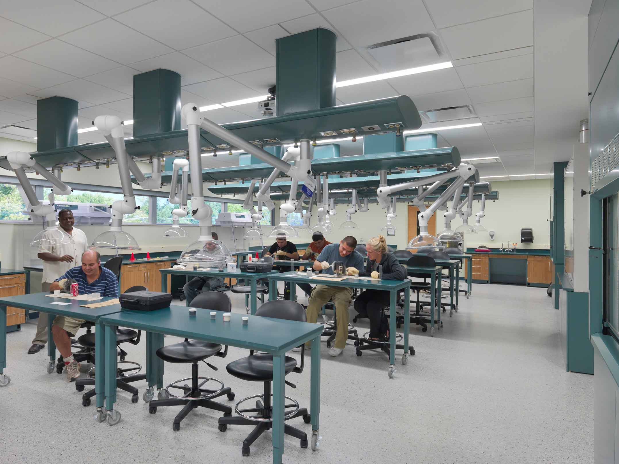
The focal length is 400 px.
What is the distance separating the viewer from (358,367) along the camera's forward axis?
420 cm

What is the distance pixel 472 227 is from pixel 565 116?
1.63 m

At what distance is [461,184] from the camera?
3.52 metres

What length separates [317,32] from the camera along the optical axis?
2.90 m

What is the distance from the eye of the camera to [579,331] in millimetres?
4168

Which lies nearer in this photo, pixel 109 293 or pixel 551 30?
pixel 551 30

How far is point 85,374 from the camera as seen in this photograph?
3.84 m

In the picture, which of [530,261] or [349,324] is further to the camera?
[530,261]

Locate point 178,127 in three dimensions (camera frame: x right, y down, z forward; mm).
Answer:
(-1209, -964, 3649)

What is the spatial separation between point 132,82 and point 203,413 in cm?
311

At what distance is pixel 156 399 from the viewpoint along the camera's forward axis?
3062mm

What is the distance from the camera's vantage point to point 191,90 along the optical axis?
4088 millimetres

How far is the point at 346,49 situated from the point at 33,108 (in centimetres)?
378

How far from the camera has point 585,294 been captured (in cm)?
414

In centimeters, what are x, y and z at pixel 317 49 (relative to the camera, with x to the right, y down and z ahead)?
(5, -131, 289)

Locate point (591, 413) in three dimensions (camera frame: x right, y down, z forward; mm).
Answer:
(2182, 1407, 3235)

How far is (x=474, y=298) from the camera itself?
8638mm

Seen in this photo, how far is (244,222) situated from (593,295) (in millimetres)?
8185

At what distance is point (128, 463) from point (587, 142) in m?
4.91

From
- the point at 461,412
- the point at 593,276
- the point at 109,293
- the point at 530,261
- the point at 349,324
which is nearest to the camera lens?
the point at 593,276

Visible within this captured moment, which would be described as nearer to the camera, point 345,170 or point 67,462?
point 67,462

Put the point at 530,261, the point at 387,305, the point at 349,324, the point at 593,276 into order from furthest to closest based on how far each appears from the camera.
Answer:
the point at 530,261, the point at 349,324, the point at 387,305, the point at 593,276

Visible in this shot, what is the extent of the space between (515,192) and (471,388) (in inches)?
359
